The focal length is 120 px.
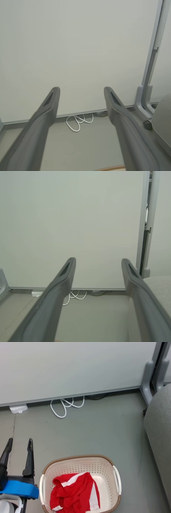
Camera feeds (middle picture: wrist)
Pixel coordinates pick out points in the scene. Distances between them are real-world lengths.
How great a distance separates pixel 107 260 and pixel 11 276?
2.341ft

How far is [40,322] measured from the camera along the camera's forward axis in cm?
5.9

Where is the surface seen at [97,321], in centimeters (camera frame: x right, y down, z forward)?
(6.8, 38.1, 67.3)

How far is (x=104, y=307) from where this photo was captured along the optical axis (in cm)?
76.3

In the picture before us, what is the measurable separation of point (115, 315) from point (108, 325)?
0.268ft

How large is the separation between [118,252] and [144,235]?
18.5cm

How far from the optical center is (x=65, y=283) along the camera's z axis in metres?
0.084

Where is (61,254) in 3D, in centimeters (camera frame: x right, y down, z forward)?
(-15.6, -1.1, 77.5)

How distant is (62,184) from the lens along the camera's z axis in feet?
2.028

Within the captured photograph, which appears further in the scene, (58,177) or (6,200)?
(6,200)

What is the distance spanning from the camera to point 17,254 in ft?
2.719

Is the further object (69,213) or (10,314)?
(10,314)

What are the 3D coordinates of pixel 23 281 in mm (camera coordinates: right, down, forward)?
(-456, 186, 912)

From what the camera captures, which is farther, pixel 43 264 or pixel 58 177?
pixel 43 264

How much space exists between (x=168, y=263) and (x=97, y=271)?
464 mm

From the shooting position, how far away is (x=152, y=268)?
70.7 centimetres

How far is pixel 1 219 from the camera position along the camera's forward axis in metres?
0.752

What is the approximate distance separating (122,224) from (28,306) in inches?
32.19

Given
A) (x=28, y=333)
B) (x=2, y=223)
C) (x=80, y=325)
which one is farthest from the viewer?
(x=2, y=223)

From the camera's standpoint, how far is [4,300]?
918 mm

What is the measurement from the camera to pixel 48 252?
0.785m

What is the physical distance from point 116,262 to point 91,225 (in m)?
0.280

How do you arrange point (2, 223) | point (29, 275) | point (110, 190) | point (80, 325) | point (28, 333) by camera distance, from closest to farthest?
point (28, 333), point (110, 190), point (80, 325), point (2, 223), point (29, 275)
